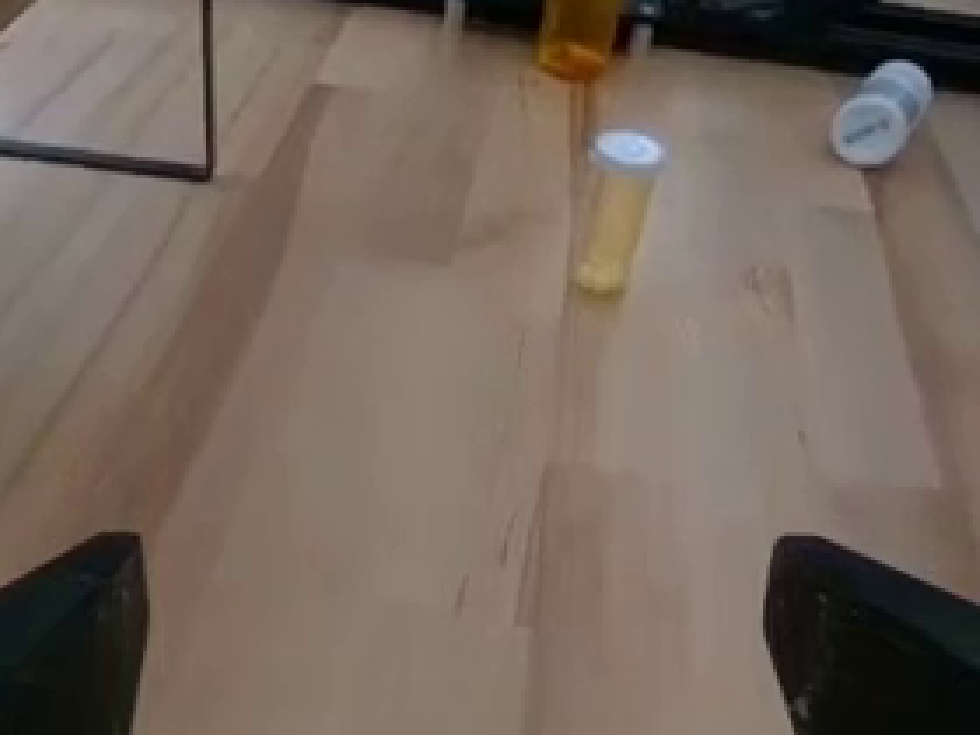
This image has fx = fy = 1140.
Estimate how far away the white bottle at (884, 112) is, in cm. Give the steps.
Real size: about 6.2 cm
Opposite edges: (842, 159), (922, 71)
Size in the image = sqrt((922 - 842)^2 + (159 - 71)^2) = 119 px
Depth = focal length * real size / size in the image = 1140 * 6.2 / 119 = 59.4 cm
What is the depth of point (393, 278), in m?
0.457
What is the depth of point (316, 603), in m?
0.326
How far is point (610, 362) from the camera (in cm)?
42.5
